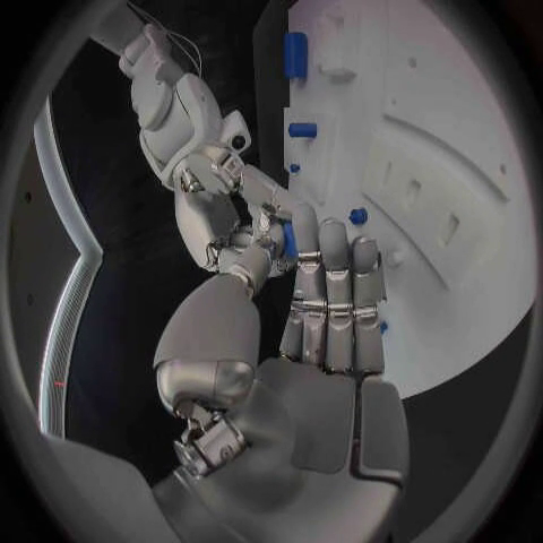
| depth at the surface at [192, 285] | 77.8 centimeters |
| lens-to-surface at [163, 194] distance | 103.2 centimeters |
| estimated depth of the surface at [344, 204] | 17.7 centimeters |
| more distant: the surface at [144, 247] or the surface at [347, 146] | the surface at [144, 247] |
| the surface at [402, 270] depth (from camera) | 11.6 centimeters |
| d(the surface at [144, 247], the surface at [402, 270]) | 150.1 centimeters |
